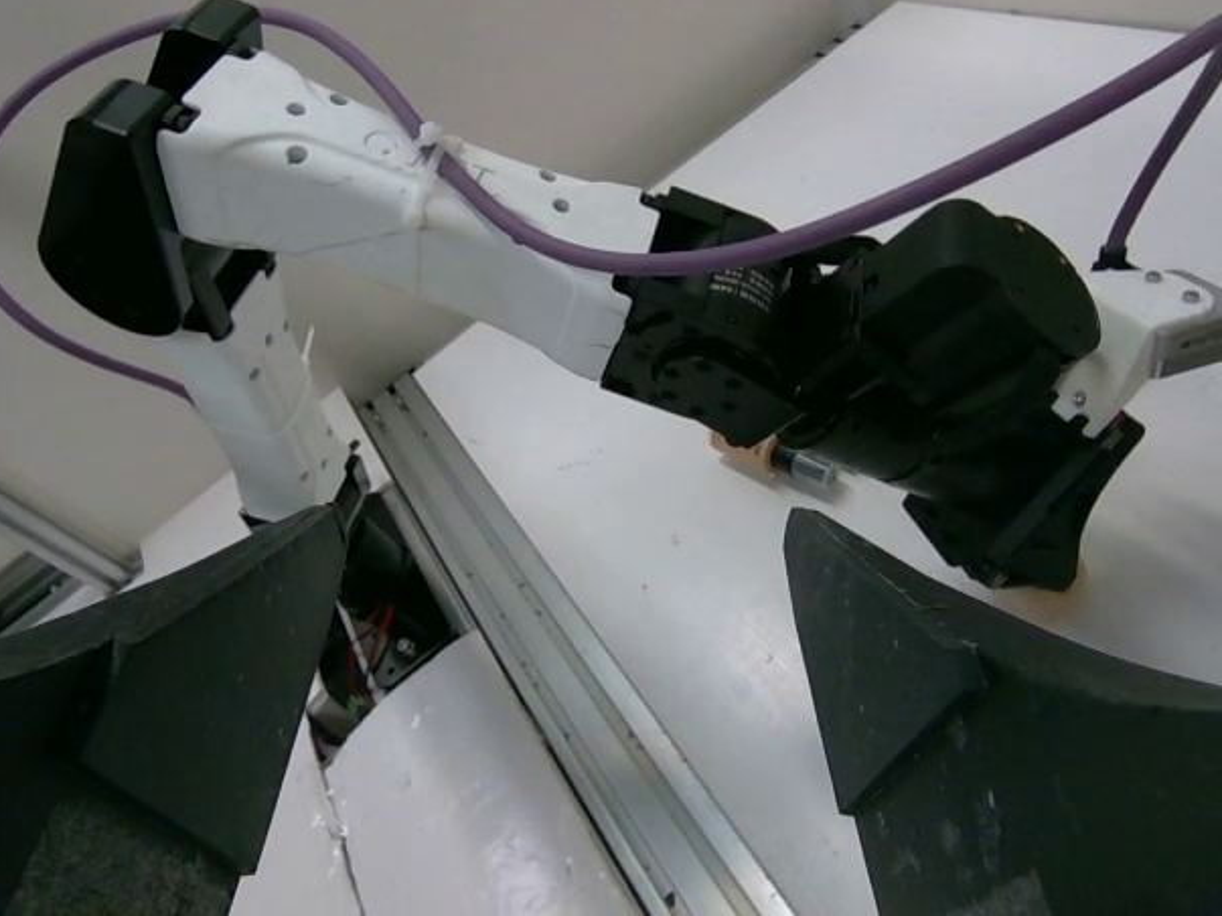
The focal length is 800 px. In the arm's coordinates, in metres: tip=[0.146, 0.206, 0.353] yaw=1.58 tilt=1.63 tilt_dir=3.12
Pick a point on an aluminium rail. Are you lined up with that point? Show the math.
Aluminium rail: at (531, 615)
Going straight down, the gripper lands: below the picture
Offset right in the picture: about -0.202 m
Offset up in the picture: about 0.214 m
Picture right, in the arm's axes = (cos(yaw), sin(yaw)) = (cos(1.58), sin(1.58)) = (-0.009, 1.000)
Picture up, in the arm's axes = (-sin(yaw), cos(yaw)) = (-1.000, -0.009)
Move = offset right * picture right + offset up * picture up = -0.202 * (-0.009, 1.000) + 0.214 * (-1.000, -0.009) = (-0.212, -0.204) m
Target = tip + move = (0.146, 0.206) + (-0.212, -0.204) = (-0.066, 0.002) m
Length of the move = sqrt((-0.212)^2 + (-0.204)^2) = 0.294 m
Lined up (within 0.02 m)? 0.294 >= 0.02, so no
